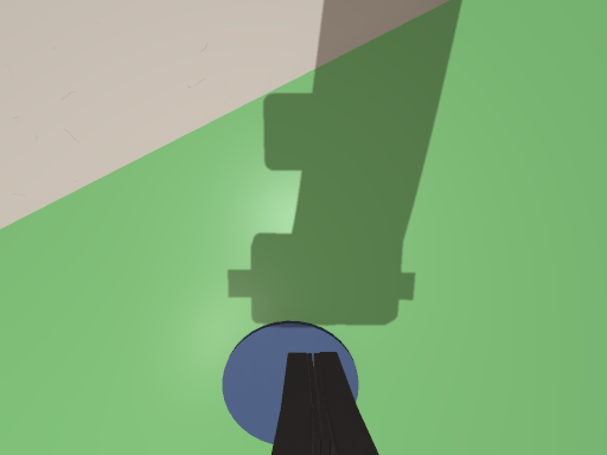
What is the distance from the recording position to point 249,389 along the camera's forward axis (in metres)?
0.199

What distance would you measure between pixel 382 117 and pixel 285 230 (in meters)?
0.096

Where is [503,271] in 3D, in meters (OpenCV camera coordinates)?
(0.138, 0.031, 0.191)

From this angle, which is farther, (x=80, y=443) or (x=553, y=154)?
(x=80, y=443)

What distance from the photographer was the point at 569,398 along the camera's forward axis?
20.6 cm

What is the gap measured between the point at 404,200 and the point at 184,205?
5.77 inches

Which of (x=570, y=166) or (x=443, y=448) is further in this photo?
(x=443, y=448)

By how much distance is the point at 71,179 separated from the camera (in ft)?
0.598

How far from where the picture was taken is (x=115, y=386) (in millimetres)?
203

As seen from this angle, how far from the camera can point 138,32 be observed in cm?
16.9

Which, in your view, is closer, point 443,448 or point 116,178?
point 116,178

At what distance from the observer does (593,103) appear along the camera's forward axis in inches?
6.86

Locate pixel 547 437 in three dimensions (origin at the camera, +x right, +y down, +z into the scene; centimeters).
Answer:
(18.7, 16.1, 21.1)

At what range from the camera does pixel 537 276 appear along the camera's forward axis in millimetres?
192

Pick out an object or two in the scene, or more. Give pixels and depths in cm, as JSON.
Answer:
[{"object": "coaster", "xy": [266, 370], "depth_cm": 19.7}]

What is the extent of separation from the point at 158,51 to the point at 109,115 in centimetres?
5.1

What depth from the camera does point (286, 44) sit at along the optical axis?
6.71 inches

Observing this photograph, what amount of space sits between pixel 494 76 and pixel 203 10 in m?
0.184
